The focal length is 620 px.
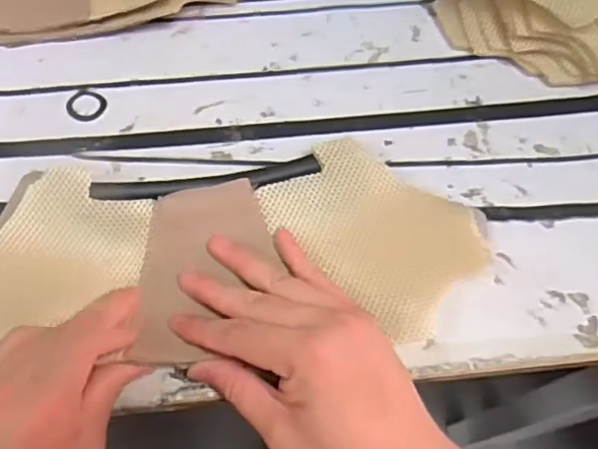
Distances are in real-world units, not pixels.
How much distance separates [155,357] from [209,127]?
17.7 cm

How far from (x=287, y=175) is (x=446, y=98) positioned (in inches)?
6.01

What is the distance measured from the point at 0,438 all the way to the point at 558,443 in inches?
39.73

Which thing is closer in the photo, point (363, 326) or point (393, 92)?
point (363, 326)

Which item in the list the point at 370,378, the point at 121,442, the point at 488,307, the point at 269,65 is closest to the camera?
the point at 370,378

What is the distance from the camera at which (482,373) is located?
420 mm

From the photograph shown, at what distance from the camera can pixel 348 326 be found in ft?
1.143

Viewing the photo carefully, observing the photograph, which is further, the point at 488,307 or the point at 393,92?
the point at 393,92

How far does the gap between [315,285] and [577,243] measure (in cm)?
19.4

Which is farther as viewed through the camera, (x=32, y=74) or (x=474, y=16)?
(x=474, y=16)

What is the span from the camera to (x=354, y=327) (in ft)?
1.156

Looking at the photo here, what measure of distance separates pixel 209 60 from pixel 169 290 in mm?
198

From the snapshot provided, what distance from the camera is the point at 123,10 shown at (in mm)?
460

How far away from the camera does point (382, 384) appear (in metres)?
0.348

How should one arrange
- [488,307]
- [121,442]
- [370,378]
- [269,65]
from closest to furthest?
[370,378] < [488,307] < [269,65] < [121,442]

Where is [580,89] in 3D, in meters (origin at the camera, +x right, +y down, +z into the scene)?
(0.218, -0.108, 0.518)

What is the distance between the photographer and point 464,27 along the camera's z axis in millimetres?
520

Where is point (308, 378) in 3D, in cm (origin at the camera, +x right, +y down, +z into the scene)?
(0.3, 7.7, 33.3)

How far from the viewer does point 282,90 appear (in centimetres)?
48.3

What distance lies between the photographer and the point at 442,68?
0.515 m

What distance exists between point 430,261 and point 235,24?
243 mm

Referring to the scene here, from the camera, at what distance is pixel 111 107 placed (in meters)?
0.458

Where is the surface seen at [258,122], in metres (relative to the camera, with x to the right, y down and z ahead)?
(-0.031, -0.078, 0.470)
